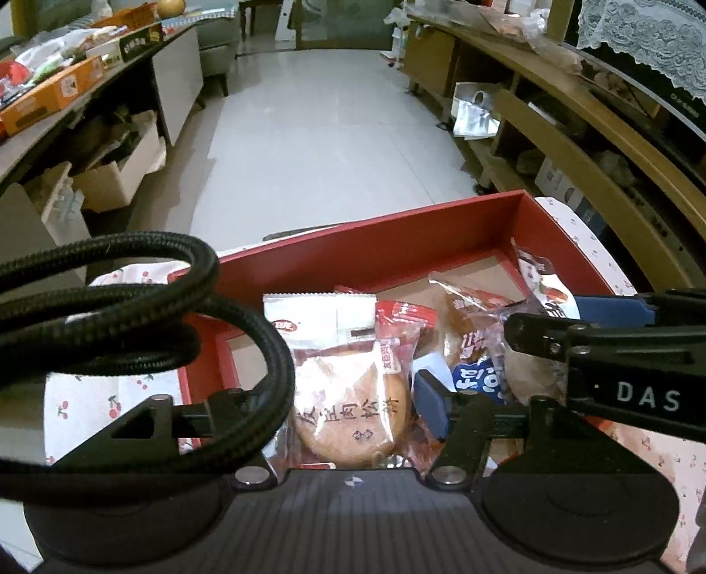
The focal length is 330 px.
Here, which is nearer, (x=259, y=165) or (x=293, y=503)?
(x=293, y=503)

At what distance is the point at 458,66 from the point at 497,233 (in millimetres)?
938

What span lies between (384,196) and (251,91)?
0.973 meters

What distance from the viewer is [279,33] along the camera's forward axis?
2.091 m

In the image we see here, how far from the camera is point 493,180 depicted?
27.78 inches

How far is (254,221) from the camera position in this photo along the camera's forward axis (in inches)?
28.92

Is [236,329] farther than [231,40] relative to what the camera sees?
No

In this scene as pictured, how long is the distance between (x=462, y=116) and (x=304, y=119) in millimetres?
568

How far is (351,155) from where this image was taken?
0.936 metres

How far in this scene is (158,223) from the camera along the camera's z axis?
27.77 inches

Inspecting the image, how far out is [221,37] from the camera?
39.21 inches

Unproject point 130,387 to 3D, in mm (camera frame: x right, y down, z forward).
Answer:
(-162, 71, 195)

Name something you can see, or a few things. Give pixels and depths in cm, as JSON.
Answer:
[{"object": "round cake packet", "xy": [349, 410], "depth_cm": 13.9}]

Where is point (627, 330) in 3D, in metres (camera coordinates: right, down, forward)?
(0.088, 0.013, 0.080)

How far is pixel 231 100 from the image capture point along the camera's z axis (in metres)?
1.212

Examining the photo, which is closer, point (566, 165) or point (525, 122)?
point (566, 165)

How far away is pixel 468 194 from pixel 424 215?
0.703m

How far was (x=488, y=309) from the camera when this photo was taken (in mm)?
214
